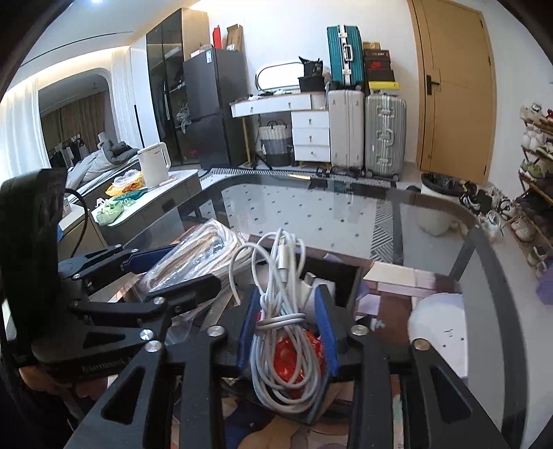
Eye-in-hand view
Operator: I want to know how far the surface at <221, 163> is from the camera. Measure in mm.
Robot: approx. 2260 mm
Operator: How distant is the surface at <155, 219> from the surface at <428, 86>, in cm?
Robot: approx. 245.8 cm
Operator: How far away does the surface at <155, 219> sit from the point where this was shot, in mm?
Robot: approx. 847 mm
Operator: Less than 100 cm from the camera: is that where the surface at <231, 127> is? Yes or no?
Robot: no
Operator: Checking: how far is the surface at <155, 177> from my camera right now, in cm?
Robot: approx. 94.2 cm
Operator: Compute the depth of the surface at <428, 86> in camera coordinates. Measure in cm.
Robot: approx. 130.3 cm
